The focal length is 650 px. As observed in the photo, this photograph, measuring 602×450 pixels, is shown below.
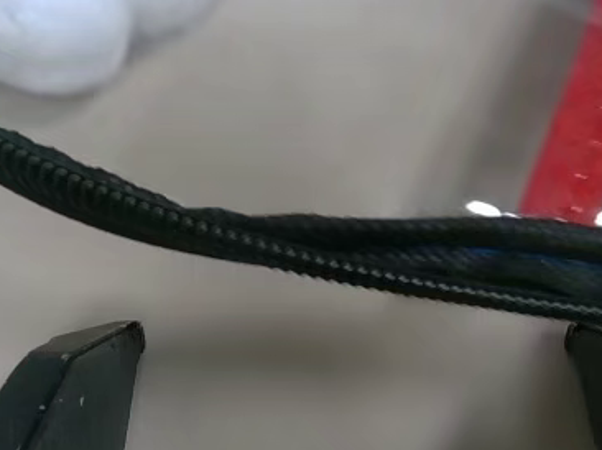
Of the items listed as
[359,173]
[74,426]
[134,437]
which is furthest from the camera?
[359,173]

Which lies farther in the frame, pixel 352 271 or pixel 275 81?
pixel 275 81

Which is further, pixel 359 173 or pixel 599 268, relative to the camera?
pixel 359 173

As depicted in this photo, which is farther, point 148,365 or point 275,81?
point 275,81

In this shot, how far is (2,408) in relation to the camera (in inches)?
2.64

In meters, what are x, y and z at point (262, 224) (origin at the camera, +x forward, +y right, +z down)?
(0.076, -0.005, 0.000)

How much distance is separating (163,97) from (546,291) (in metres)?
0.08

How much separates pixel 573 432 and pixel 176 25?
108 mm

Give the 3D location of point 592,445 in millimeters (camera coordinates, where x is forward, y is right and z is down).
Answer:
(95, 44, 34)

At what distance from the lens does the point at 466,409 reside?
97 mm

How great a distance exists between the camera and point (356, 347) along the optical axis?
0.10 metres

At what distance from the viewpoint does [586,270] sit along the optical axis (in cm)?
7.9

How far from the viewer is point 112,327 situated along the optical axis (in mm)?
92

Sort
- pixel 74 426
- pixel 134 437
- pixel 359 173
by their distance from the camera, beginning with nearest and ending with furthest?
1. pixel 74 426
2. pixel 134 437
3. pixel 359 173

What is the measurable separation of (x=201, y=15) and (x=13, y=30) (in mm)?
41

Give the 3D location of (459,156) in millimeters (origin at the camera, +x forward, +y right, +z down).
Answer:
(123, 30, -13)

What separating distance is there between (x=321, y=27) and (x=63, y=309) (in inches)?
3.27

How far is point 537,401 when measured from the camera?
0.322ft

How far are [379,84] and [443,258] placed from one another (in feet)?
0.22

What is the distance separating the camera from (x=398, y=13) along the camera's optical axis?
149mm

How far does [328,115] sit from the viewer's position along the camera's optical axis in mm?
131

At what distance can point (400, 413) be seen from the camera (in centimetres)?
9.7

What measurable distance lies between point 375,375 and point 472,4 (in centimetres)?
9.5
